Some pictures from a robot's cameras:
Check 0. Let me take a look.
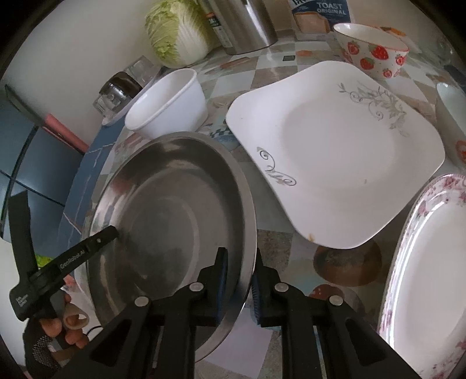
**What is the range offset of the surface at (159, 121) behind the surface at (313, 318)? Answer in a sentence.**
Along the optical axis, the surface at (159, 121) is offset behind the surface at (313, 318) by 101 mm.

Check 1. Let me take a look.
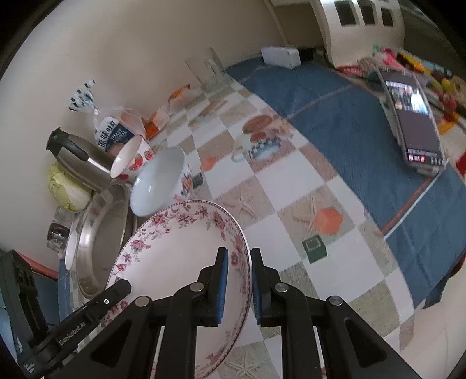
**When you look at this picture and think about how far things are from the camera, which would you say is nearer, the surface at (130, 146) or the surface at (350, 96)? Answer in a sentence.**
Depth-wise, of the surface at (130, 146) and the surface at (350, 96), the nearer is the surface at (350, 96).

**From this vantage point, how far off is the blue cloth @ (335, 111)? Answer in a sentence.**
The blue cloth @ (335, 111) is at a depth of 215 mm.

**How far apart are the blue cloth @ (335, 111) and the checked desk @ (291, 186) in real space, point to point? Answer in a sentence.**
distance from the blue cloth @ (335, 111) to the checked desk @ (291, 186) is roughly 152 mm

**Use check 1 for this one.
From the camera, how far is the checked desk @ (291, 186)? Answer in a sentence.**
The camera is separated from the checked desk @ (291, 186) by 198 mm.

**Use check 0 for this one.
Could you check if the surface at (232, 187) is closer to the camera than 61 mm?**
No.

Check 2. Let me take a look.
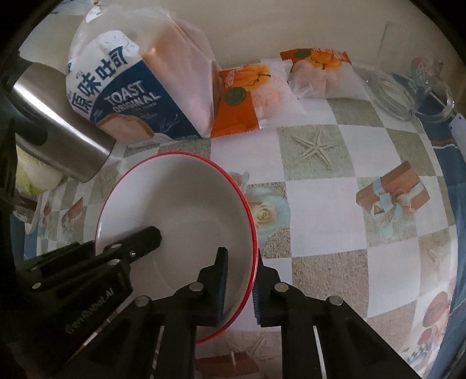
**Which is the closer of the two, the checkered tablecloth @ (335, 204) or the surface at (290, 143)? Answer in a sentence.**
Looking at the checkered tablecloth @ (335, 204) and the surface at (290, 143), the camera sits closer to the checkered tablecloth @ (335, 204).

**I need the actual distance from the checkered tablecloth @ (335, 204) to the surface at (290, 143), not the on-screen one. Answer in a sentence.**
The 3D distance between the checkered tablecloth @ (335, 204) and the surface at (290, 143) comes to 68 mm.

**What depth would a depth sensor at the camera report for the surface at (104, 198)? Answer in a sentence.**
From the viewpoint of this photo, the surface at (104, 198) is 189 mm away.

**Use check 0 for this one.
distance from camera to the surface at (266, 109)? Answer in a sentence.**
Seen from the camera, the surface at (266, 109) lies at a depth of 155 mm.

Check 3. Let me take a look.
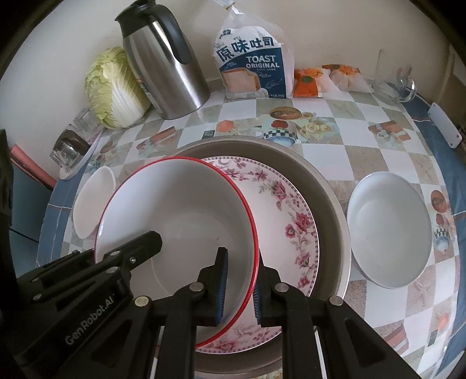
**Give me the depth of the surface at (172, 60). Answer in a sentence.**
Along the camera's viewing axis, the surface at (172, 60) is 221 mm out.

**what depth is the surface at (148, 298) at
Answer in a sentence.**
The distance from the camera to the surface at (148, 298) comes out to 64 mm.

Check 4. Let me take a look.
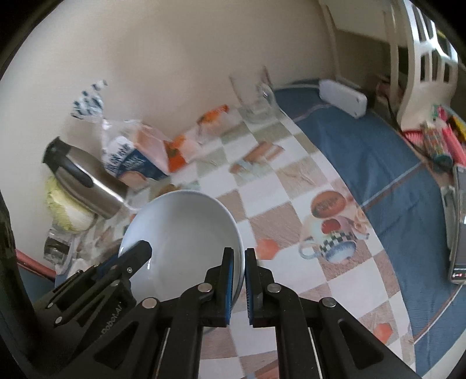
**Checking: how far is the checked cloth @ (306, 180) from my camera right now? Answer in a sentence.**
From where the picture was taken, the checked cloth @ (306, 180) is about 250 mm away.

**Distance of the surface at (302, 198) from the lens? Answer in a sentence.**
The surface at (302, 198) has a depth from the camera of 239 mm.

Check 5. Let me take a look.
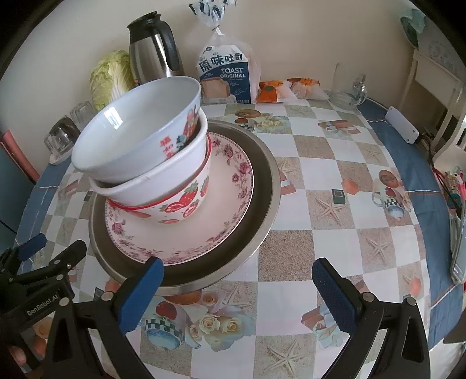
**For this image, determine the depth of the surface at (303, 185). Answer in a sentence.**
Relative to the camera, the surface at (303, 185) sits at a depth of 238 mm.

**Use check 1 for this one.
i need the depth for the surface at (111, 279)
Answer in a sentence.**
Relative to the camera, the surface at (111, 279) sits at a depth of 159 mm.

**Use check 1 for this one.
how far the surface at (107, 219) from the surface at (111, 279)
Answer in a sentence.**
Taking depth into account, the surface at (107, 219) and the surface at (111, 279) are 210 mm apart.

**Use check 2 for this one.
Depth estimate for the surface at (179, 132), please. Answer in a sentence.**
The camera sees the surface at (179, 132) at a depth of 162 mm.

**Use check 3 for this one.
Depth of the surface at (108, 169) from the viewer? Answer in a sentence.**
Looking through the camera, the surface at (108, 169) is about 214 mm away.

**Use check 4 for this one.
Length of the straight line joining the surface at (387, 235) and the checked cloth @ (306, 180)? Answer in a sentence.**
Taking depth into account, the surface at (387, 235) and the checked cloth @ (306, 180) are 144 mm apart.

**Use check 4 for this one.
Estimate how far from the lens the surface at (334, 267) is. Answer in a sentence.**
The surface at (334, 267) sits 181 mm from the camera.

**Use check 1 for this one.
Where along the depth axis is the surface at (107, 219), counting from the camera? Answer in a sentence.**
The surface at (107, 219) is at a depth of 312 mm.

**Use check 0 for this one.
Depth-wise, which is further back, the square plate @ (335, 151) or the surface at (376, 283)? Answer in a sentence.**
Out of the square plate @ (335, 151) and the surface at (376, 283), the one further from the camera is the square plate @ (335, 151).

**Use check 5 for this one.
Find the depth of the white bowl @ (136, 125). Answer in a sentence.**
The z-distance from the camera to the white bowl @ (136, 125) is 139 mm.

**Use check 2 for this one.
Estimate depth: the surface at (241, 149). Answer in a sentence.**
The surface at (241, 149) is at a depth of 162 mm.

